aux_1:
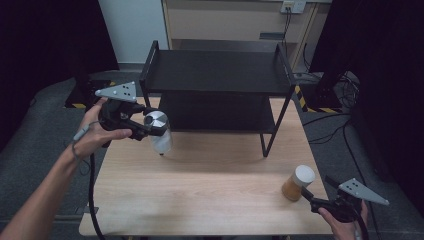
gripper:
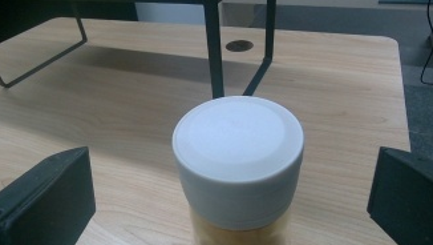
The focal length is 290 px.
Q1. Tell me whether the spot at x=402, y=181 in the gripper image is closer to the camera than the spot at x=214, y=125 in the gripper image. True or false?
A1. true

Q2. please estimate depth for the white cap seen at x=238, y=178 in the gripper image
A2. 0.147 metres

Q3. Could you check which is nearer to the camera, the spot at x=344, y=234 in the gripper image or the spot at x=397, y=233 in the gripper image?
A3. the spot at x=397, y=233 in the gripper image

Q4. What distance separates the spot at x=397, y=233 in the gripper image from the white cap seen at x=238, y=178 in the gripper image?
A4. 0.076 metres

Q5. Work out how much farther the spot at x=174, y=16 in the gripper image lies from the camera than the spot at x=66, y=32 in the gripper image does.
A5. 1.157 metres

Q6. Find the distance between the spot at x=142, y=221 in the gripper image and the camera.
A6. 0.314 metres

